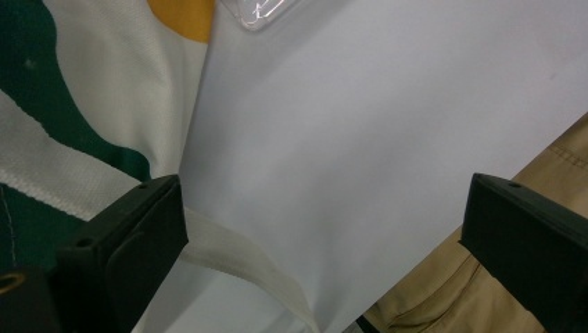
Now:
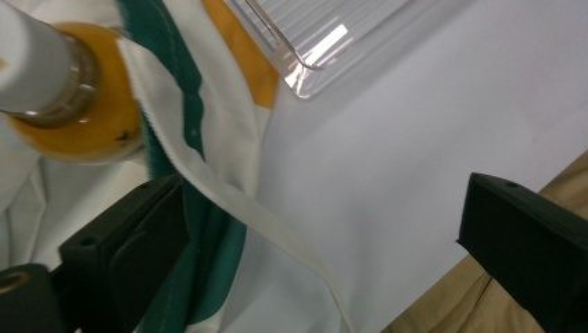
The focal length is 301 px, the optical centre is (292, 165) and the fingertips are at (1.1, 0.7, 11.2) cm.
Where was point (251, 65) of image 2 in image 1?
out of view
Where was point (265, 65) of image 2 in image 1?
out of view
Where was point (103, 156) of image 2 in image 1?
out of view
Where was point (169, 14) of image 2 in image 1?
out of view
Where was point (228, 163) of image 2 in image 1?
[131, 117]
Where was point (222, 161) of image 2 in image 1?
[122, 115]
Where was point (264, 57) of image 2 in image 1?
out of view
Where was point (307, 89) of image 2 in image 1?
[255, 15]
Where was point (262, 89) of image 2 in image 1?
[191, 15]
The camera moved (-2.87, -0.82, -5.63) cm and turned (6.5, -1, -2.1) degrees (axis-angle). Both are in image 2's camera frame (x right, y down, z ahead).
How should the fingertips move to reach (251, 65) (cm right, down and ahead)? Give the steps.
Same point in image 1: out of view, so can't triangulate
Depth by eye ≈ 21.7 cm
Right of the camera = (x − centre x) × depth ÷ focal length = (251 − 292) × 21.7 ÷ 301 = -3.0 cm
Down from the camera = (y − centre y) × depth ÷ focal length = (65 − 165) × 21.7 ÷ 301 = -7.2 cm
From the fingertips = (right, down, depth) − fingertips = (-3.0, -7.2, 21.7) − (1.1, 0.7, 11.2) = (-4.1, -7.9, 10.5) cm
Between the fingers? no
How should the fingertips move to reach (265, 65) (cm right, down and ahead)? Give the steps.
Same point in image 1: out of view, so can't triangulate
Depth by eye ≈ 23.1 cm
Right of the camera = (x − centre x) × depth ÷ focal length = (265 − 292) × 23.1 ÷ 301 = -2.1 cm
Down from the camera = (y − centre y) × depth ÷ focal length = (65 − 165) × 23.1 ÷ 301 = -7.7 cm
From the fingertips = (right, down, depth) − fingertips = (-2.1, -7.7, 23.1) − (1.1, 0.7, 11.2) = (-3.2, -8.4, 11.9) cm
Between the fingers? no
